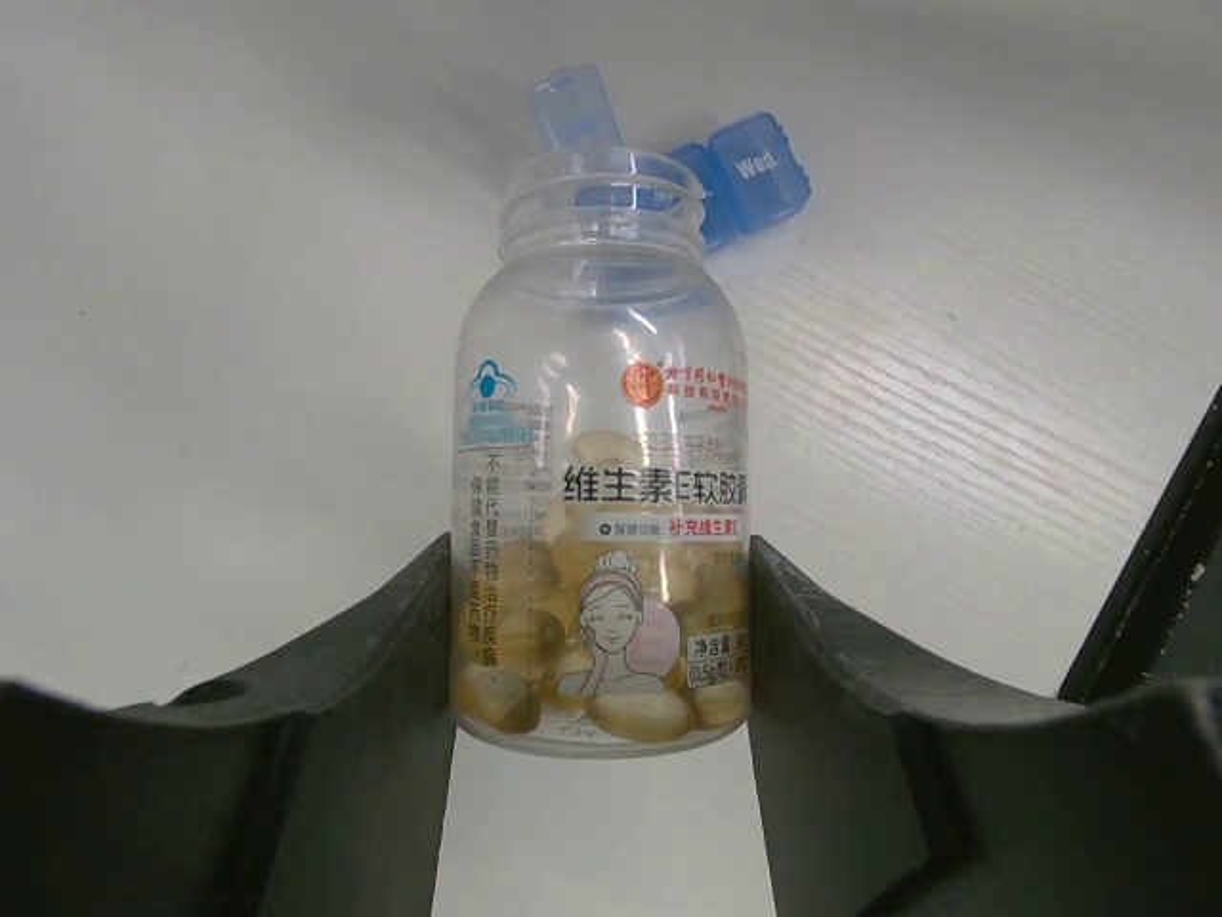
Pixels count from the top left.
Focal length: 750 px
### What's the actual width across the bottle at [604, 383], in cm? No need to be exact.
5 cm.

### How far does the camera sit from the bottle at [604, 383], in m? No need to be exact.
0.11 m.

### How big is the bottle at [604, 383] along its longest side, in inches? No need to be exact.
4 in.

